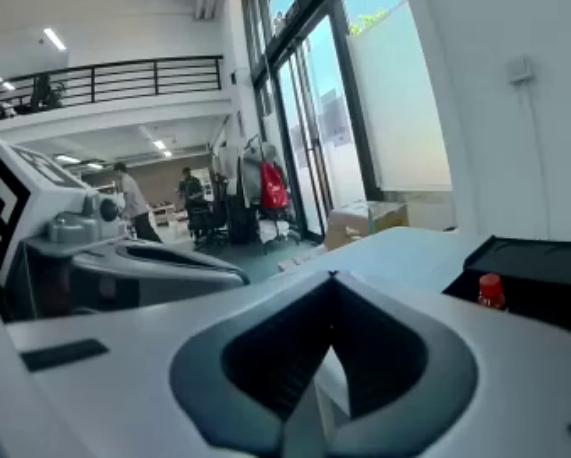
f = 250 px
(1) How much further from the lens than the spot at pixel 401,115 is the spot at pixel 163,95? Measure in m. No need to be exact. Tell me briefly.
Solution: Roughly 2.8 m farther from the camera.
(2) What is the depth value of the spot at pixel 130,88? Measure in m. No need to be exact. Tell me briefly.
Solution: It's about 4.1 m away.
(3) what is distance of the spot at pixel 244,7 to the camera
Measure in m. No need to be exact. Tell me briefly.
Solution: Depth: 3.5 m.
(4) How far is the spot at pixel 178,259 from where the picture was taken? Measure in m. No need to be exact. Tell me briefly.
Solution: That's 0.2 m.
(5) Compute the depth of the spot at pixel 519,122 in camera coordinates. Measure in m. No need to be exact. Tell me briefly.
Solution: Roughly 0.6 m from the viewpoint.
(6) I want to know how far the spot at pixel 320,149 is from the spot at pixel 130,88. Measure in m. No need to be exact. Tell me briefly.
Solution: Around 4.0 m, point to point.
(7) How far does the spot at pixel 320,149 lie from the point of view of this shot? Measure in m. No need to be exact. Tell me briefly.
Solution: I'd say 2.5 m.
